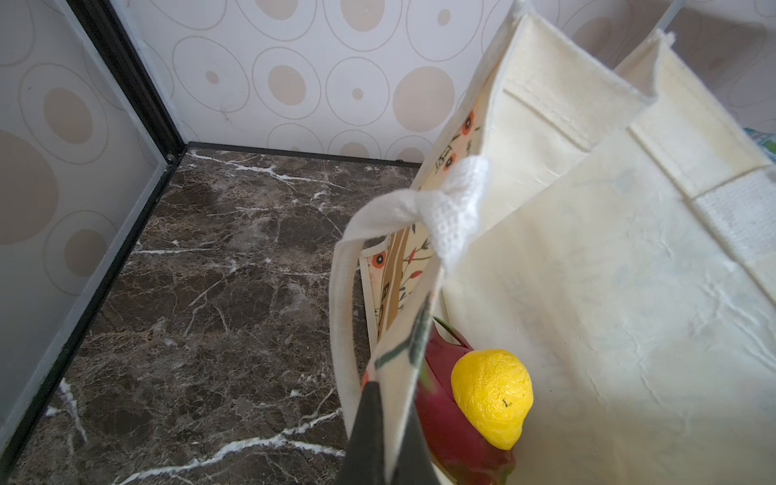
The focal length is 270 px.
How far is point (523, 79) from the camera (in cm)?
12.0
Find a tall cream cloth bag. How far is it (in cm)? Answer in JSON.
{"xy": [604, 270], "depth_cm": 19.6}
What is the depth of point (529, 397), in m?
0.193
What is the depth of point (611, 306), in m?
0.199
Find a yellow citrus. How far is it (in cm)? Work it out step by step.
Location: (489, 379)
Edges: (468, 419), (524, 366)
Apparent size = √((524 - 468)² + (419 - 366)²) = 77 px
Real size ≈ 5.5 cm
Distance from the camera = focal length · real size / apparent size = 270 · 5.5 / 77 = 19.3 cm
